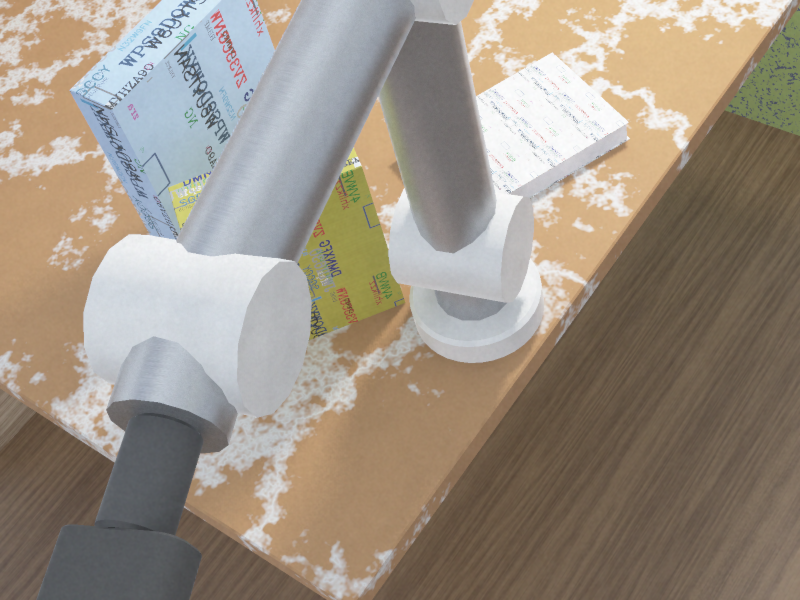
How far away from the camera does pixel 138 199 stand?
1.180 metres

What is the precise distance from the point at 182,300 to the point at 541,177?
0.619m

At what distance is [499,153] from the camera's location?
1282mm

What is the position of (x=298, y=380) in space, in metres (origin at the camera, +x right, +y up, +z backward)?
(-0.097, -0.077, -1.195)

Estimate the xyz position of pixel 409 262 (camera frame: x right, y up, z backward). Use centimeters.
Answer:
(0.8, 3.3, -109.3)

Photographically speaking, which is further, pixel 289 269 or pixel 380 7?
pixel 380 7

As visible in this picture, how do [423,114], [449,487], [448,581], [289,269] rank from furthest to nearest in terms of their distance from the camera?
[448,581]
[449,487]
[423,114]
[289,269]

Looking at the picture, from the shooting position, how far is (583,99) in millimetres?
1304

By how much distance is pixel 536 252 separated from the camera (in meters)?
1.231

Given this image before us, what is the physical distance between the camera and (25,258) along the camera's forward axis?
1358mm

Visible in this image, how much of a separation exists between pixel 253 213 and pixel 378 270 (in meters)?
0.431

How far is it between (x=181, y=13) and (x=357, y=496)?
0.456 metres

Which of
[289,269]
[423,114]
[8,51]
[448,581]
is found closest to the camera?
[289,269]

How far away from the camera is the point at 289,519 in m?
1.110

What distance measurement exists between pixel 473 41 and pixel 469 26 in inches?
1.03

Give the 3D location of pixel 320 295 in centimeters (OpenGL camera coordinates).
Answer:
(-7.5, 0.4, -117.5)

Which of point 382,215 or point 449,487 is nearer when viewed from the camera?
point 449,487

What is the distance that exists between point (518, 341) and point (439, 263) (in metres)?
0.128

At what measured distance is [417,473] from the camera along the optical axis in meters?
1.112

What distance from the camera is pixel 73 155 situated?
4.721ft

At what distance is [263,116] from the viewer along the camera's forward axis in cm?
77.4

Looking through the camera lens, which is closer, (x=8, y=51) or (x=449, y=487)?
(x=449, y=487)

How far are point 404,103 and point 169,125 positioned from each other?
0.926ft
